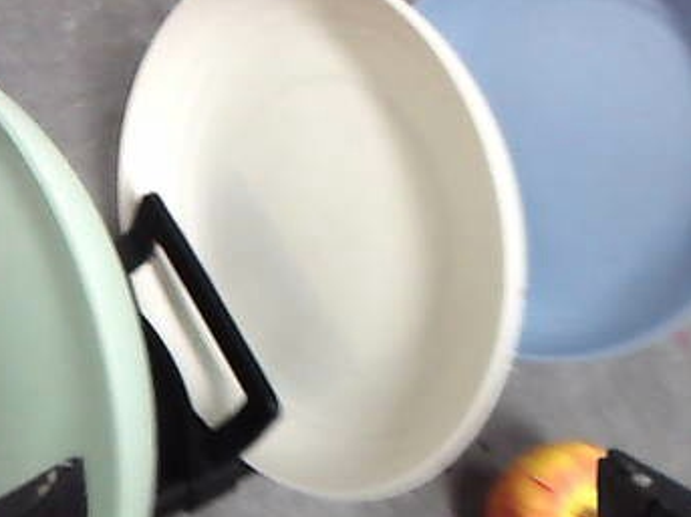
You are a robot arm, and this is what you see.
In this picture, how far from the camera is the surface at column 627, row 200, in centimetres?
43.5 centimetres

